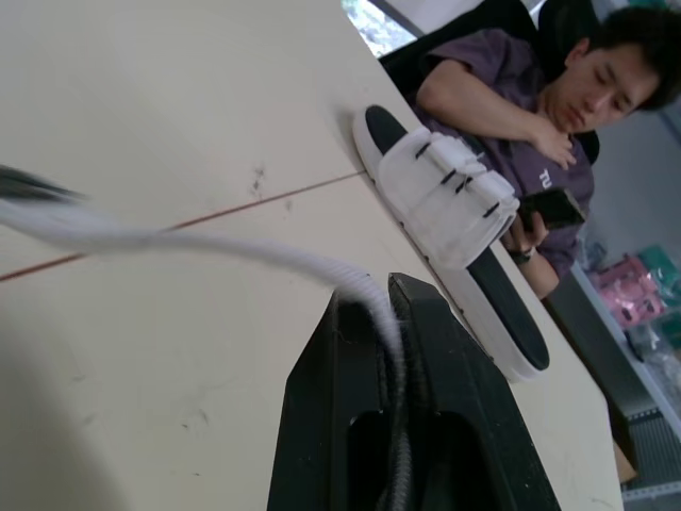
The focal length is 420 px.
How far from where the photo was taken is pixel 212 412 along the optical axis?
14.1cm

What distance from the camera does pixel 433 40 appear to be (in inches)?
37.28

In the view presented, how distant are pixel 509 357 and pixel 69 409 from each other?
31.4 centimetres

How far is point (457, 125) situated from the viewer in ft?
2.781

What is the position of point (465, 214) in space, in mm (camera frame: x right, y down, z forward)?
(94, -32, 320)

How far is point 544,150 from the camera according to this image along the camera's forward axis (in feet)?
2.868

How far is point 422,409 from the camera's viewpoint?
6.1 cm

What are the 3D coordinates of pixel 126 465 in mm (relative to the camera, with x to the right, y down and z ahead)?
(-59, 57, 114)

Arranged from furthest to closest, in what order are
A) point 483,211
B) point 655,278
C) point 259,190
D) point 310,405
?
point 655,278 → point 483,211 → point 259,190 → point 310,405

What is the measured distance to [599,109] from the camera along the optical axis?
85.4 cm

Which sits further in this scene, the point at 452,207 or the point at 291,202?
the point at 452,207

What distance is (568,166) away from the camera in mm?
913

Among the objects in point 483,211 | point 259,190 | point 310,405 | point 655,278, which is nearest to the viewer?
point 310,405

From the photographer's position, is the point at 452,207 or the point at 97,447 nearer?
the point at 97,447

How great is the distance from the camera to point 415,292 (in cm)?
7.9

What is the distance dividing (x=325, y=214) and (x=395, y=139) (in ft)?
0.400

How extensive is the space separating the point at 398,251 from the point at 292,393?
256 mm

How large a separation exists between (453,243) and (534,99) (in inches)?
29.52

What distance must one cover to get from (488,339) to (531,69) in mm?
797

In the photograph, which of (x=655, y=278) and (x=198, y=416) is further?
(x=655, y=278)

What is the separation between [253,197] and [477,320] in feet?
0.707

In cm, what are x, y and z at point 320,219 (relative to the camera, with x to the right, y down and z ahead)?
(-1.3, -2.2, 25.4)

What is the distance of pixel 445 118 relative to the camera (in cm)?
84.2
